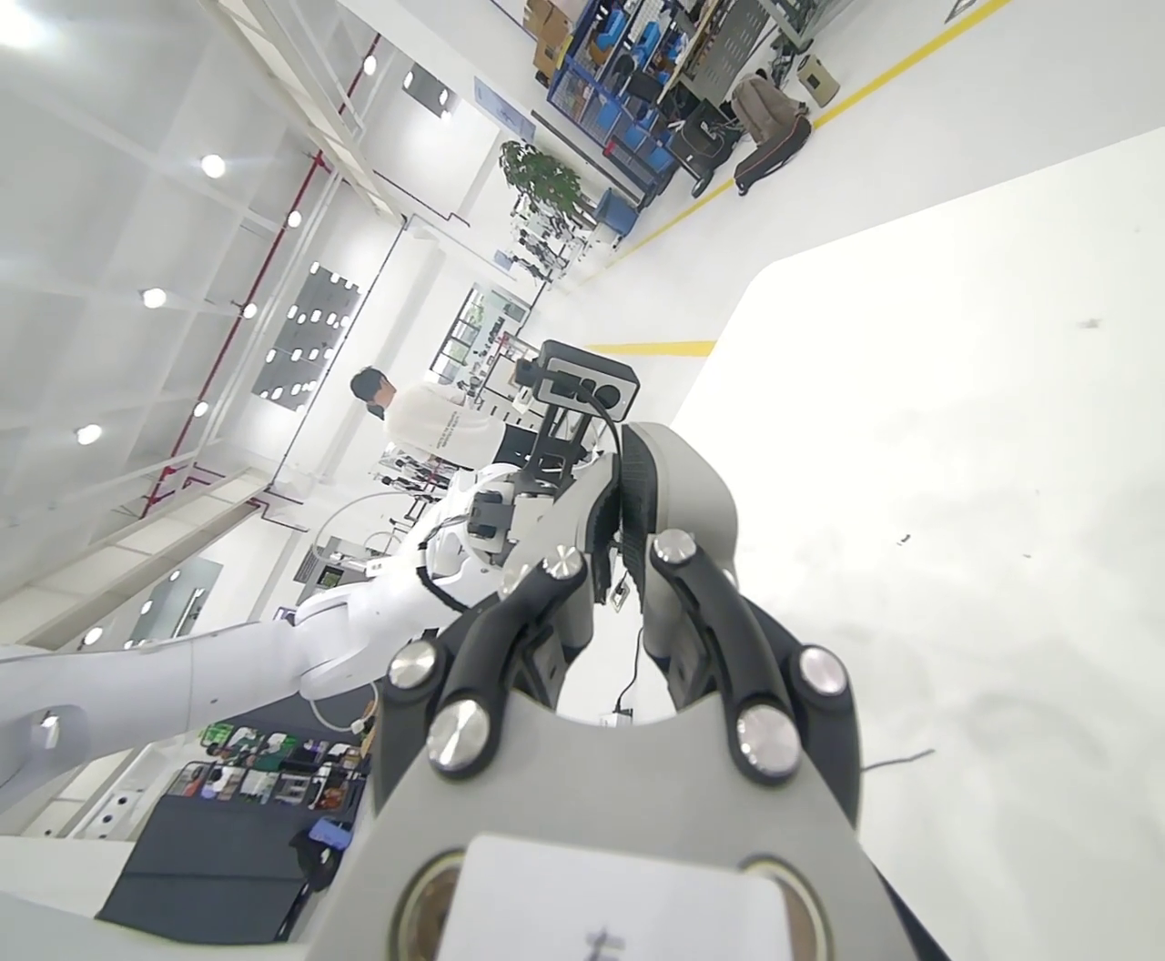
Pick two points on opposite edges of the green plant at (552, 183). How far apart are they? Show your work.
Real span ≈ 116.8 cm
Edge pixels: (500, 155), (586, 202)
Span in the image = √((586 - 500)² + (202 - 155)²) = 98 px
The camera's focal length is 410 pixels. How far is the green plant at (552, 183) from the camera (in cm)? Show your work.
Distance from the camera = focal length × real span / span in the image = 410 × 116.8 / 98 = 488.7 cm
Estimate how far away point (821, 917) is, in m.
0.046
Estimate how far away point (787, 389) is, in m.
0.548
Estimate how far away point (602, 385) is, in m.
0.264
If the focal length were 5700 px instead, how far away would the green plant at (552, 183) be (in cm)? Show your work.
Distance from the camera = focal length × real span / span in the image = 5700 × 116.8 / 98 = 6793.5 cm
